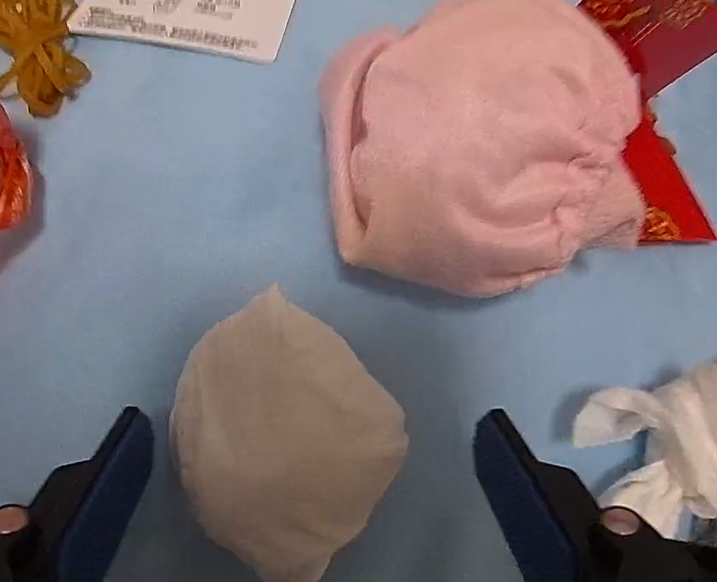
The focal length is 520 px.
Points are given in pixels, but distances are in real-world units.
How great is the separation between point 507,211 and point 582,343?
7.1cm

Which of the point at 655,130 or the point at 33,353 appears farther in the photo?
the point at 655,130

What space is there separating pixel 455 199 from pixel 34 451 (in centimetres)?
12.3

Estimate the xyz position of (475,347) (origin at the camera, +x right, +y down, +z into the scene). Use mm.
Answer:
(35, 17, 154)

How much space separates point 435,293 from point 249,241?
0.188 ft

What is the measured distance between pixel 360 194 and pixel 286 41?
0.324 feet

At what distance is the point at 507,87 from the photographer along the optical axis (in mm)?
113

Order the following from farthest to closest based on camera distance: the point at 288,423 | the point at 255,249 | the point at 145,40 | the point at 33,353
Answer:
the point at 145,40, the point at 255,249, the point at 33,353, the point at 288,423

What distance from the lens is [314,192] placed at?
0.531 ft

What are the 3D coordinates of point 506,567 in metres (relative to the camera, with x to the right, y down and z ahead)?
(0.043, 0.078, 0.130)

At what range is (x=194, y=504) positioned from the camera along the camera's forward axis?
0.102 meters

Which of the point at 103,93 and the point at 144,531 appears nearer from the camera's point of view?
the point at 144,531

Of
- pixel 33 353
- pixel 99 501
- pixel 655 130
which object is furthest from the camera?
pixel 655 130

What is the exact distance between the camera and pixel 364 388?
0.105 m

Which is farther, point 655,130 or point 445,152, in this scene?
point 655,130

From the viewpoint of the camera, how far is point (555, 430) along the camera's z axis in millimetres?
149

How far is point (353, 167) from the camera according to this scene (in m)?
0.129

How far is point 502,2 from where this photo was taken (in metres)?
0.127

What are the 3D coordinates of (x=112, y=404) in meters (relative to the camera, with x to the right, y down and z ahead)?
(-0.064, 0.030, 0.124)

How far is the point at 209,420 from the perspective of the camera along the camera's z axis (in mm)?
102

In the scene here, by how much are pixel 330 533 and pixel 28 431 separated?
8.4 cm

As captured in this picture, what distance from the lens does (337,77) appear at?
0.457ft

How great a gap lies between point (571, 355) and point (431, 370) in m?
0.050
